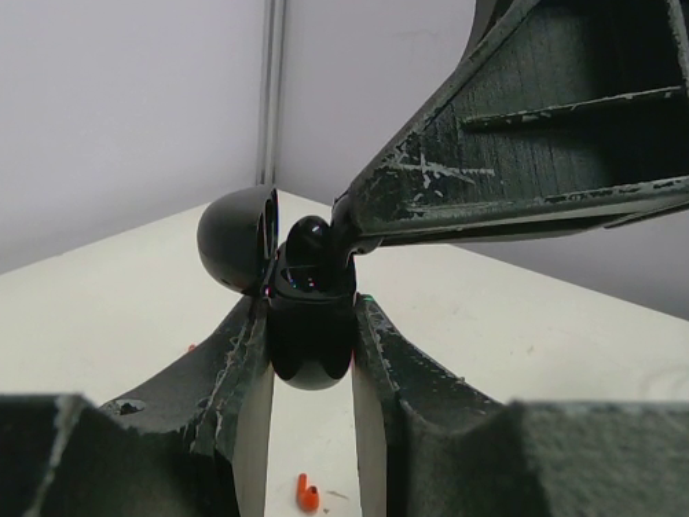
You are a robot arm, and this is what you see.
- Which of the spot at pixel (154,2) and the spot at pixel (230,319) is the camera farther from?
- The spot at pixel (154,2).
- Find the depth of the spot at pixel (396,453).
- 2.4 inches.
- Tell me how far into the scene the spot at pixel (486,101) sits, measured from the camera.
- 5.1 inches.
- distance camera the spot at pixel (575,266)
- 30.5 inches.
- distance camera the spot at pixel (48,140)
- 24.2 inches.
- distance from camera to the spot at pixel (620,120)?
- 5.2 inches.
